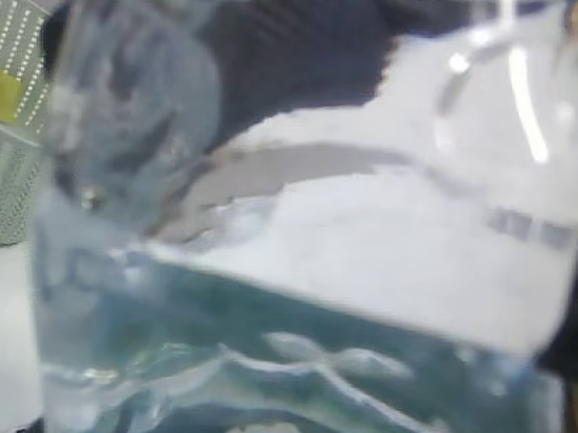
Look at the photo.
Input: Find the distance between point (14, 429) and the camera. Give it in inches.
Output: 13.6 in
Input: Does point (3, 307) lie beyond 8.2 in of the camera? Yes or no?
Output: yes
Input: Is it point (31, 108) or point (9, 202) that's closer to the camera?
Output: point (9, 202)
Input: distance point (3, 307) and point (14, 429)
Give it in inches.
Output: 3.2 in
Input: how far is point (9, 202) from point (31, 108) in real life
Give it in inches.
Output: 5.9 in
